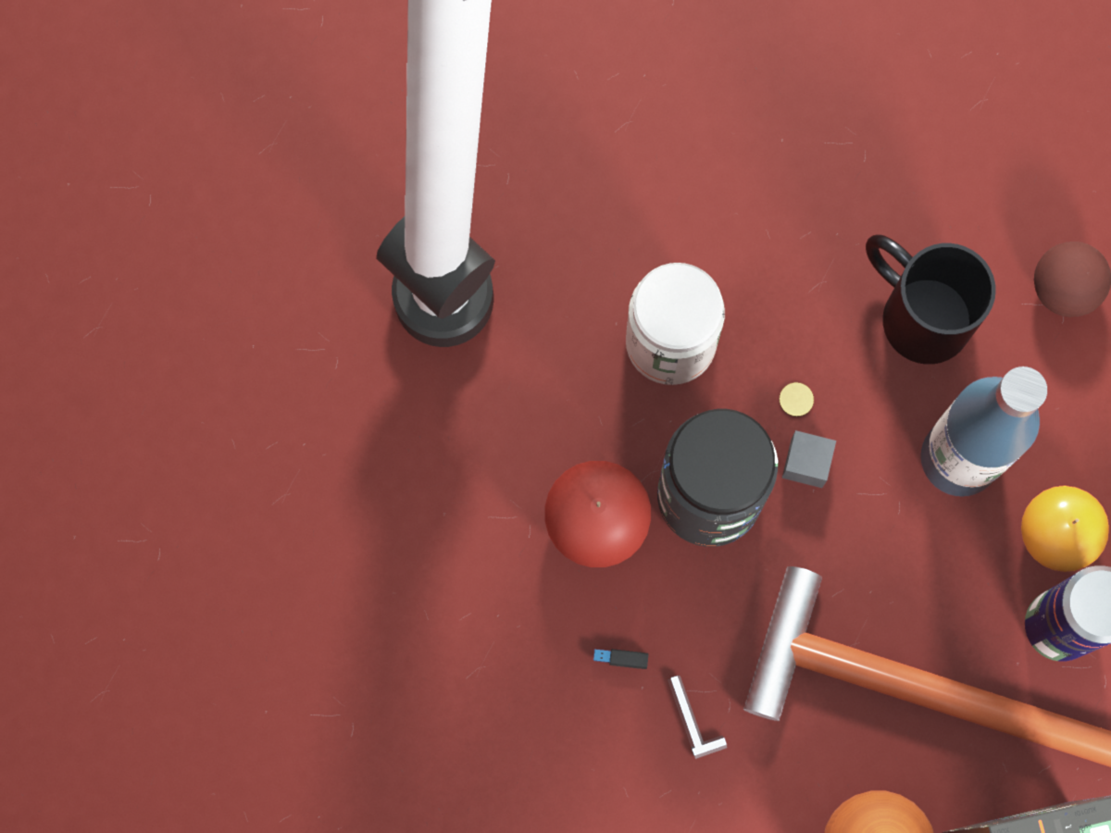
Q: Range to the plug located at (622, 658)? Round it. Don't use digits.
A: One hundred fifty-eight centimetres.
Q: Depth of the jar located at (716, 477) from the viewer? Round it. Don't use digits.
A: One hundred forty-eight centimetres.
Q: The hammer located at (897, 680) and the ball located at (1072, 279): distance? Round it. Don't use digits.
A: Thirty-two centimetres.
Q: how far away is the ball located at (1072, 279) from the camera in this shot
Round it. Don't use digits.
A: One hundred sixty centimetres.
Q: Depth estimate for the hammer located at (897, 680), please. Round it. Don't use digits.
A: One hundred fifty-six centimetres.
